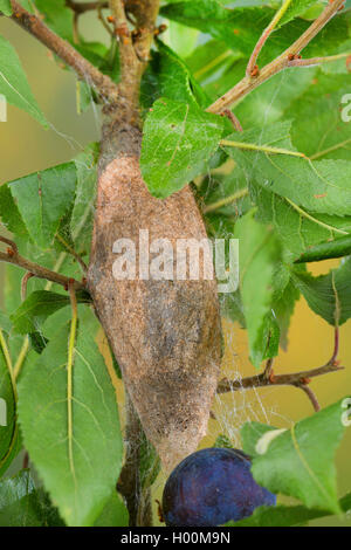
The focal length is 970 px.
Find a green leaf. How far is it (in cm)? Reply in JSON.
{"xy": [84, 434], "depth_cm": 12.2}
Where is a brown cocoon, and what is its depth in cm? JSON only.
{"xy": [156, 313], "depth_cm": 13.6}
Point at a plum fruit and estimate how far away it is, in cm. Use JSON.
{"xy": [212, 489], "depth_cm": 11.7}
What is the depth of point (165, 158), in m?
0.128
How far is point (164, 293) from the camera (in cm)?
13.6
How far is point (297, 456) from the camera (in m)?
0.108
